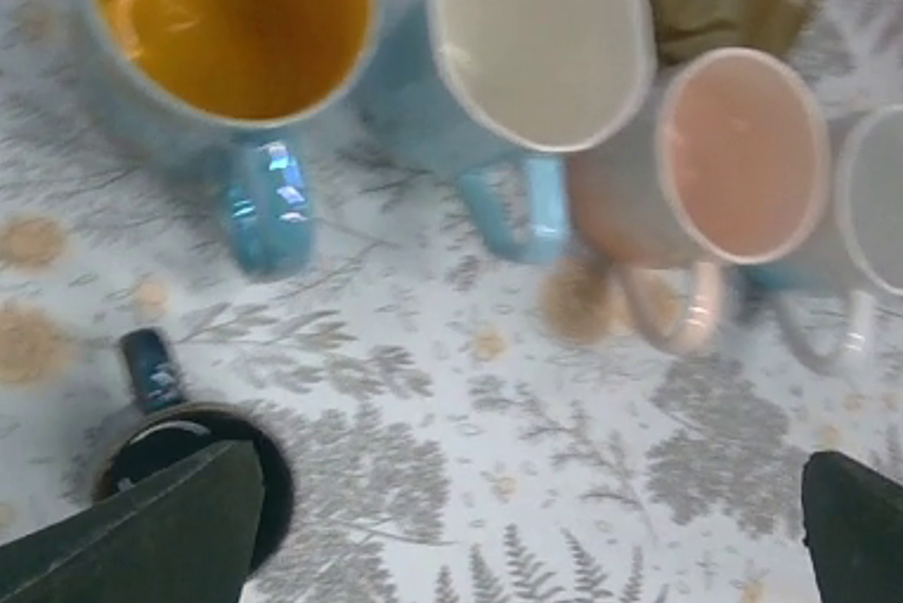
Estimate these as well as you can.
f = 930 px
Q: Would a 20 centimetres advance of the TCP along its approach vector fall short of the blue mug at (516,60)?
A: Yes
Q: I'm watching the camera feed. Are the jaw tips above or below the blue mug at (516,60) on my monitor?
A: Below
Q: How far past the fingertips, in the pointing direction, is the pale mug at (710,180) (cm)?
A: Around 26.7 centimetres
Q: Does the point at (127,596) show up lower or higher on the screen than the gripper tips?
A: Lower
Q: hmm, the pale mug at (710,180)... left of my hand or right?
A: Right
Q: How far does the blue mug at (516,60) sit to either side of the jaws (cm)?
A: 0.8 centimetres to the left
